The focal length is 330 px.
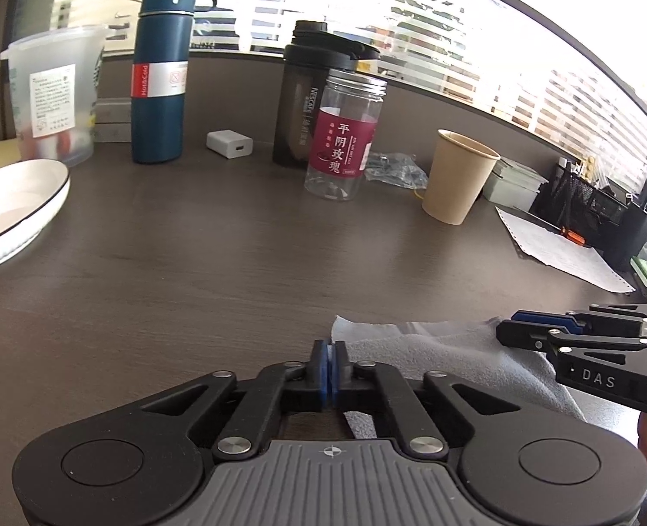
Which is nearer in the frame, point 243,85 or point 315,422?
point 315,422

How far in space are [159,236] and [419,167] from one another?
36.8cm

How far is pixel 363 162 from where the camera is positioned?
0.33 meters

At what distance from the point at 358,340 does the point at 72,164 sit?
0.40 metres

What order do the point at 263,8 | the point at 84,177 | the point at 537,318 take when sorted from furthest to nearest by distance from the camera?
1. the point at 263,8
2. the point at 84,177
3. the point at 537,318

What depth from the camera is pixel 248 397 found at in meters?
0.08

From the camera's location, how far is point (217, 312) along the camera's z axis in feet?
0.61

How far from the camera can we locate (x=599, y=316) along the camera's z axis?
0.536 feet

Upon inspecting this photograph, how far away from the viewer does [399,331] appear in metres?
0.20

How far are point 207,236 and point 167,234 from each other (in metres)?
0.03

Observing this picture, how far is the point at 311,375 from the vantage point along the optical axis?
103mm

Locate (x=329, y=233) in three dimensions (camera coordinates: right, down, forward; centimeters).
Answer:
(0.5, -2.6, 28.5)

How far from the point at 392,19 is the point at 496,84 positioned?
0.20 meters

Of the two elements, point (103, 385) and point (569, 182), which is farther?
point (569, 182)

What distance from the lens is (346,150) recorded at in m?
0.30

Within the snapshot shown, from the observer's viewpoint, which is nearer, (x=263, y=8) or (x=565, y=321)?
(x=565, y=321)

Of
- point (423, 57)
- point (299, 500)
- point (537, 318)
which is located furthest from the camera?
point (423, 57)

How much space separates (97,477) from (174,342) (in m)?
0.13

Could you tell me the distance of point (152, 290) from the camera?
0.616 feet

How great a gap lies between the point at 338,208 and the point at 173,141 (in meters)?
0.22

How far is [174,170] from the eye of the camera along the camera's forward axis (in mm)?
337

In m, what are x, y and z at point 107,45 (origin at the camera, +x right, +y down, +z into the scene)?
(-0.342, -0.345, 0.340)

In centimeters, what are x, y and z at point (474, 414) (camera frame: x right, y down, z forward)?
(3.5, 3.5, 6.3)
